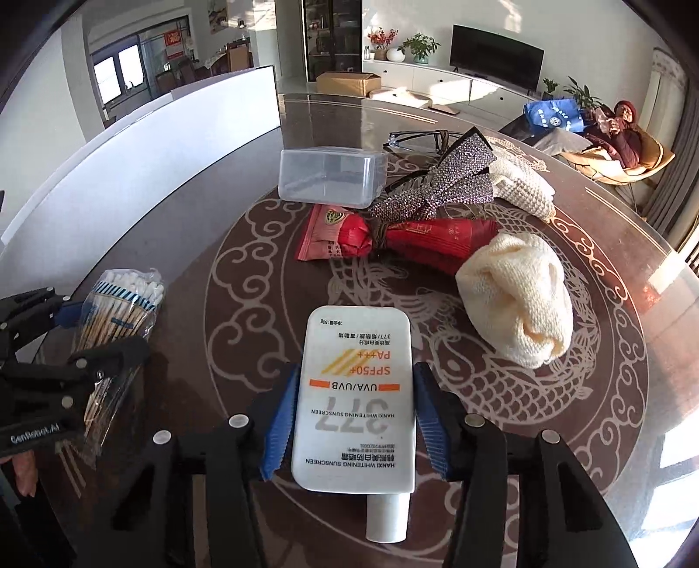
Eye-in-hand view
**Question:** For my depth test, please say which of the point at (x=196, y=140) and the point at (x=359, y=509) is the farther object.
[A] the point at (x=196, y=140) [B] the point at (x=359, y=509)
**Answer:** A

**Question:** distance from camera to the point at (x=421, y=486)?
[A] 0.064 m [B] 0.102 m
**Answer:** B

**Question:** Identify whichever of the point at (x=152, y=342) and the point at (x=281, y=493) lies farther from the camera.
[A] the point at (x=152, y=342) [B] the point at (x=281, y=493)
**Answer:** A

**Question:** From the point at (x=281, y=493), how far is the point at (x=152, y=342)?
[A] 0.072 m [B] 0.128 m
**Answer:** B

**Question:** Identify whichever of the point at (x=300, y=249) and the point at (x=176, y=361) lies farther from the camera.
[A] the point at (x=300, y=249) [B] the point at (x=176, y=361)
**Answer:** A

